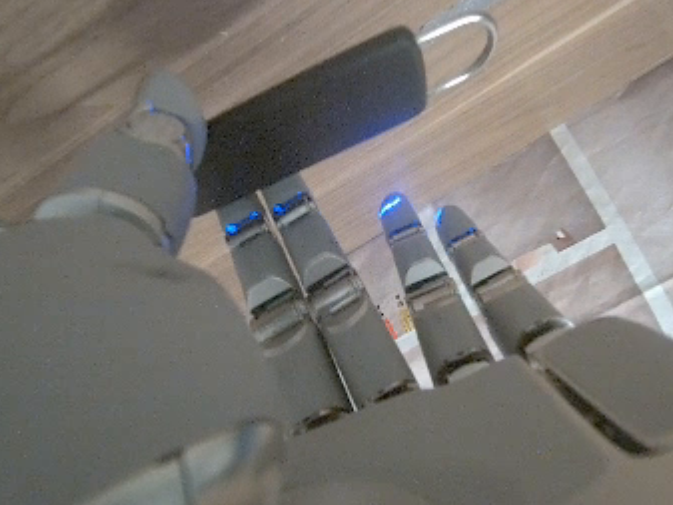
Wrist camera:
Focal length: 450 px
In this image, the depth of the spot at pixel [572, 72] is roughly 388 mm.
Measured point to point, the spot at pixel [572, 72] and the spot at pixel [592, 146] are 114 mm apart.
The camera sees the spot at pixel [566, 28] at a depth of 318 mm.
The distance between the lens and the spot at pixel [666, 62] is 464 mm.
From the viewpoint of this photo, the spot at pixel [518, 146] is 480 mm away.
